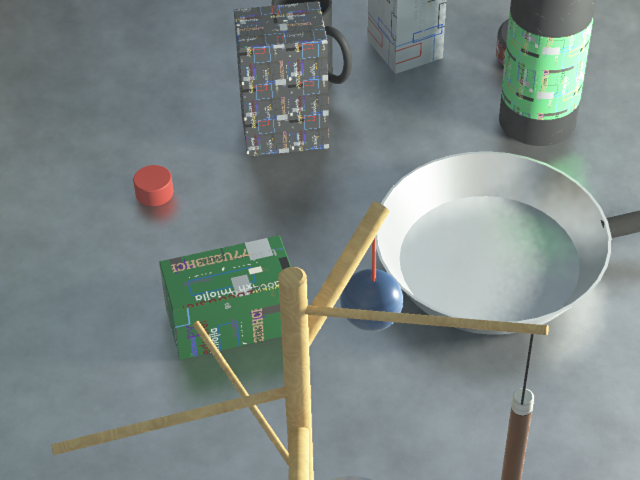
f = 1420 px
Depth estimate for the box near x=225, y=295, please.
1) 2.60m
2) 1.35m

2

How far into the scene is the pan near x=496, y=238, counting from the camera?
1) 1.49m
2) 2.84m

1

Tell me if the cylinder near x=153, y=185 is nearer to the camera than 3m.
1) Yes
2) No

1

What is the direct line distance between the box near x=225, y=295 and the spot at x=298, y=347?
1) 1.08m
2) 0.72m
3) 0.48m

3

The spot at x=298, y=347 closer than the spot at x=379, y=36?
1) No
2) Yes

2

